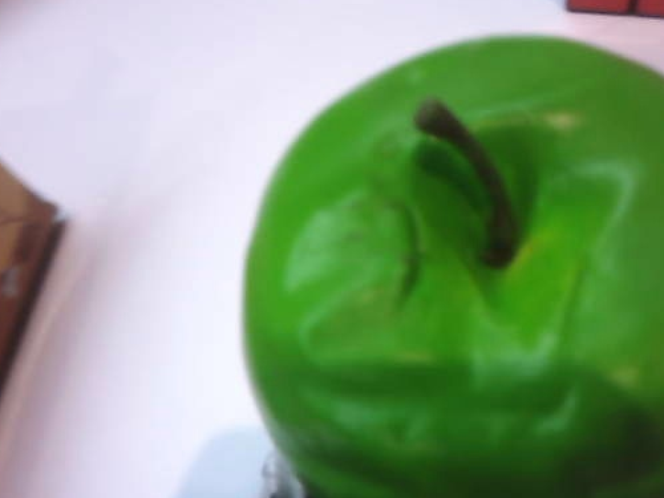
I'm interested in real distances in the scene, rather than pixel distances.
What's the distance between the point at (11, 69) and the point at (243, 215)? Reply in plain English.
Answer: I'd say 0.127 metres.
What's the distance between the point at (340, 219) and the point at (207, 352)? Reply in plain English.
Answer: I'd say 0.089 metres.
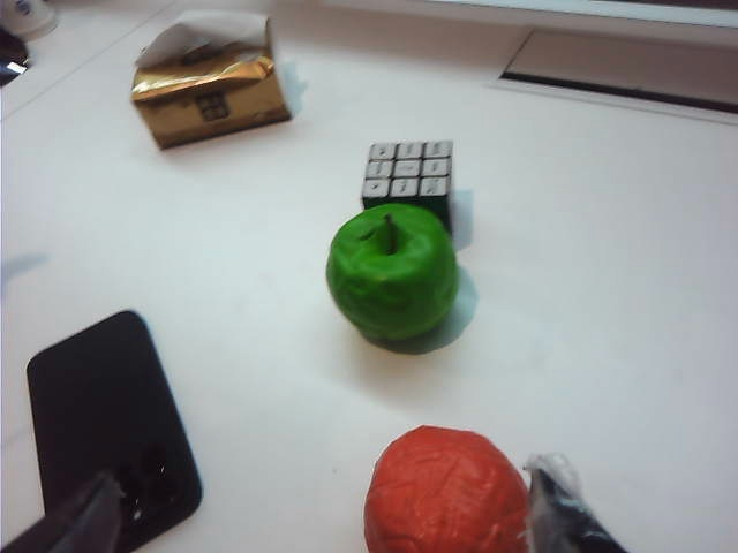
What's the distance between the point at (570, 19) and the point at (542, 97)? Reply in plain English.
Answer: I'd say 0.141 metres.
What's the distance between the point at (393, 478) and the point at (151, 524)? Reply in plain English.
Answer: I'd say 0.148 metres.
